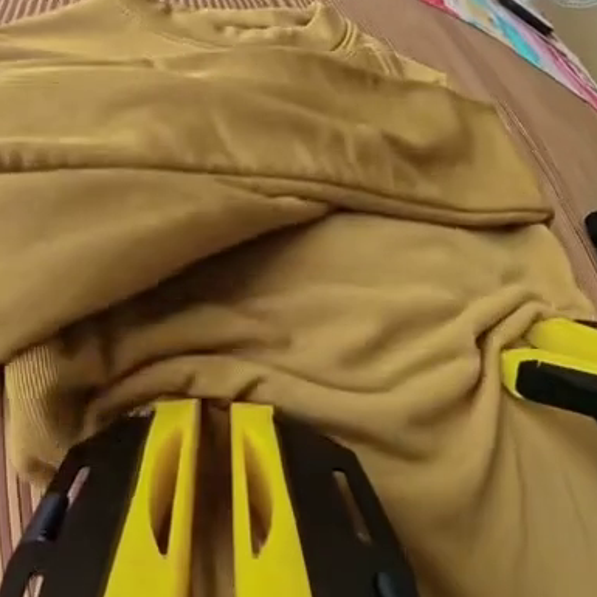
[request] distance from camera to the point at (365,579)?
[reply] 7.0 cm
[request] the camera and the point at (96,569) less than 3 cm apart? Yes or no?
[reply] No
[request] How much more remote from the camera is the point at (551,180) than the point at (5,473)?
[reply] 36.0 cm
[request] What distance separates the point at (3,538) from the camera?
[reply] 10.0 cm
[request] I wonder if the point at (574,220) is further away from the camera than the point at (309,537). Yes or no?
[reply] Yes
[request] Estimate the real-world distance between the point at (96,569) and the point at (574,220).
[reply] 53.9 cm
